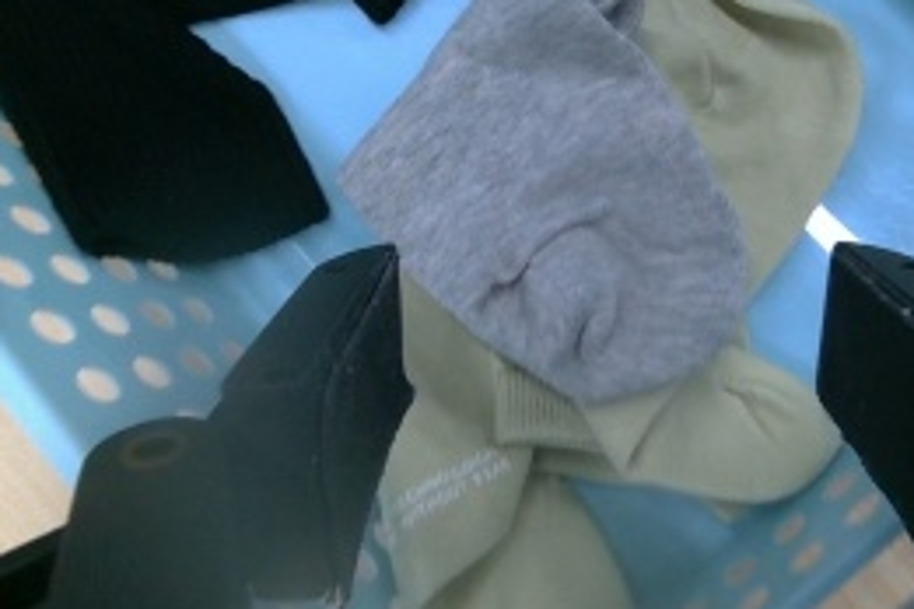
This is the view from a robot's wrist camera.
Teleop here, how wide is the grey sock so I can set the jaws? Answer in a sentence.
The grey sock is roughly 72 millimeters across.
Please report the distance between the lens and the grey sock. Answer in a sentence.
Along the camera's viewing axis, the grey sock is 184 millimeters out.
